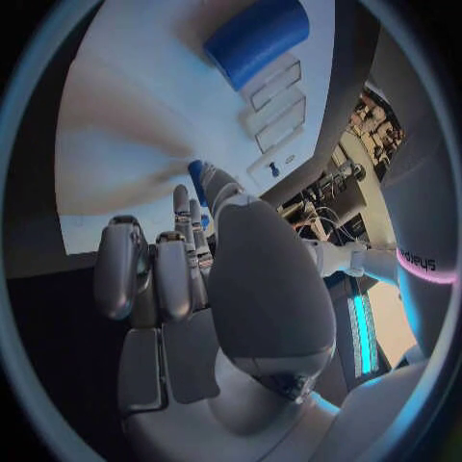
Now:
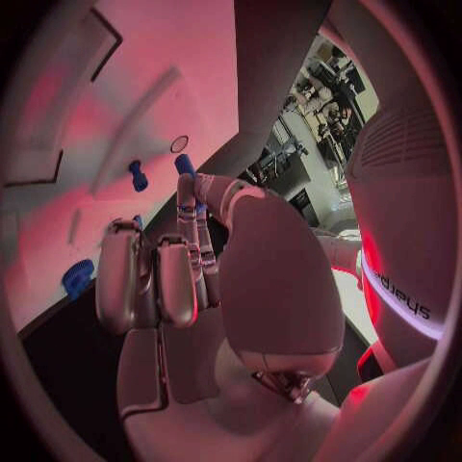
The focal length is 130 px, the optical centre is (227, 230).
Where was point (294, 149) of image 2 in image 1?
[350, 171]
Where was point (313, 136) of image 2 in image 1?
[369, 158]
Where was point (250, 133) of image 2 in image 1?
[319, 156]
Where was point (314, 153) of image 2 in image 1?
[371, 177]
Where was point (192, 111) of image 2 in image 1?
[299, 143]
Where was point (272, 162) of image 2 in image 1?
[329, 183]
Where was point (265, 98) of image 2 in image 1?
[330, 134]
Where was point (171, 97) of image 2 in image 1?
[297, 137]
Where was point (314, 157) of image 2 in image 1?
[370, 181]
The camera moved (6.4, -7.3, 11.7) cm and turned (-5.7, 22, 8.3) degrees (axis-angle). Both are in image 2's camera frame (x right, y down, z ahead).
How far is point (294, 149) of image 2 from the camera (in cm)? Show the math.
In image 1: (350, 171)
Lens distortion: too large to triangulate
Estimated depth ≈ 124.1 cm
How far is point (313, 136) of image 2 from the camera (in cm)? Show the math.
In image 1: (369, 158)
Lens distortion: too large to triangulate
Estimated depth ≈ 201.4 cm
